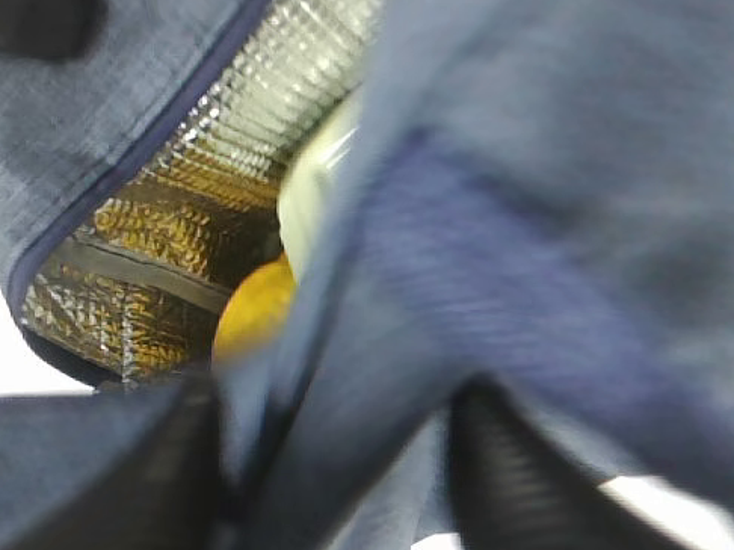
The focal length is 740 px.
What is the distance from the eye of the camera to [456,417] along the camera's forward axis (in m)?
0.106

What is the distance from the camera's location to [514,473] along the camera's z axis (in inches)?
3.47

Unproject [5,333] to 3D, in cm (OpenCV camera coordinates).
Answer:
(-20.9, 3.4, 42.5)

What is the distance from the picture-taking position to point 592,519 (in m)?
0.079

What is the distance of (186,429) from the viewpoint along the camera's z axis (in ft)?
0.308

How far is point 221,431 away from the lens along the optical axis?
103 millimetres

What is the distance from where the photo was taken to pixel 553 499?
8.2 centimetres

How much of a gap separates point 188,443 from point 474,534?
0.038 meters

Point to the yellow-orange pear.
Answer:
(255, 308)

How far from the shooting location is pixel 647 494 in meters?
0.255

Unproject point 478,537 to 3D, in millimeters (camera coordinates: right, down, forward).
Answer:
(14, 33, 96)

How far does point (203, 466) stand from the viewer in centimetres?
9.2
